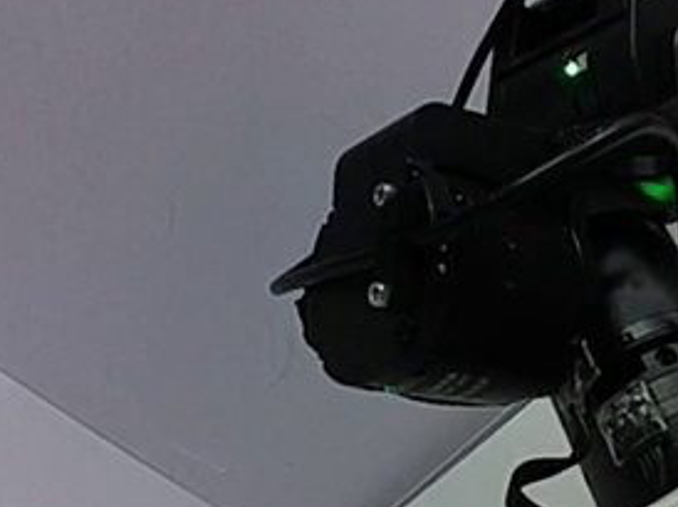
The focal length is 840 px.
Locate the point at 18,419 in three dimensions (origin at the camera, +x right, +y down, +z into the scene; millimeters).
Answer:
(-319, 155, 784)

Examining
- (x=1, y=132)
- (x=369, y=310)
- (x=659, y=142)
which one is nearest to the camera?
(x=369, y=310)

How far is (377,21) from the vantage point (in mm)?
687

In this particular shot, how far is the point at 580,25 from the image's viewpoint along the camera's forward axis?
0.255m

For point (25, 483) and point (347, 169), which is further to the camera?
point (25, 483)

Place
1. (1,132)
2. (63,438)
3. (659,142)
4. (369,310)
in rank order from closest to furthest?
(369,310) → (659,142) → (1,132) → (63,438)

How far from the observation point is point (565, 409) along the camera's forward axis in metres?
0.219

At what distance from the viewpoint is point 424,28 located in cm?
69.1

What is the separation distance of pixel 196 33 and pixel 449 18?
8.23 inches

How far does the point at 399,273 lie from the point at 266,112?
0.552 meters

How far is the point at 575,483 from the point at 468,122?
54.6cm

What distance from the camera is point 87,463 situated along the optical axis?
809 mm

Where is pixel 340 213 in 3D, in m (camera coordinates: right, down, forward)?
(0.000, -0.010, 0.215)

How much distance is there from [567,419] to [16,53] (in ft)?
2.036

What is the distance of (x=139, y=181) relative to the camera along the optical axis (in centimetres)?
74.2

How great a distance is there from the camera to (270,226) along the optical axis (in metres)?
0.762

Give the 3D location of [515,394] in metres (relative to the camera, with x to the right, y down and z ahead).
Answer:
(0.044, 0.035, 0.204)

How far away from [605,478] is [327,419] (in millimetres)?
664

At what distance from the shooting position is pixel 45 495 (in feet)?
2.407

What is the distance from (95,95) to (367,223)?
0.563 m

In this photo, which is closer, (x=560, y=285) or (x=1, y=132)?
(x=560, y=285)

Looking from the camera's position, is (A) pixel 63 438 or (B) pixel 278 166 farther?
(A) pixel 63 438

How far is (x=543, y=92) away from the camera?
10.35 inches
